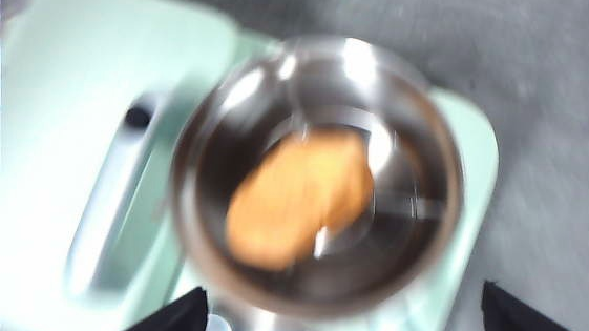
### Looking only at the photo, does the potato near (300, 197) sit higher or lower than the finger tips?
The potato near (300, 197) is higher in the photo.

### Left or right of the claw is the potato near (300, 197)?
Left!

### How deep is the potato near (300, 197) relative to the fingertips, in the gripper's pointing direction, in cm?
Around 12.0 cm forward.

